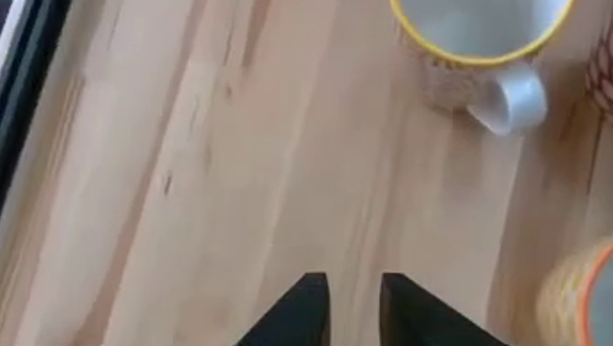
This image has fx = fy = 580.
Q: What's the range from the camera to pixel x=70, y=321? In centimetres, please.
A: It's 36 centimetres away.
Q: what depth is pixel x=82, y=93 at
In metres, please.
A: Approximately 0.39 metres.
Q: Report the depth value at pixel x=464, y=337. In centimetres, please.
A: 8 centimetres from the camera.
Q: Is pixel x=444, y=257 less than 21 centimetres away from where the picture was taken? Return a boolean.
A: False
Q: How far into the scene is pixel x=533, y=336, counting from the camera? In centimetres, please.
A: I'd estimate 33 centimetres.
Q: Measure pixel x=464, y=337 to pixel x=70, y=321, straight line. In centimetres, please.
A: They're about 34 centimetres apart.
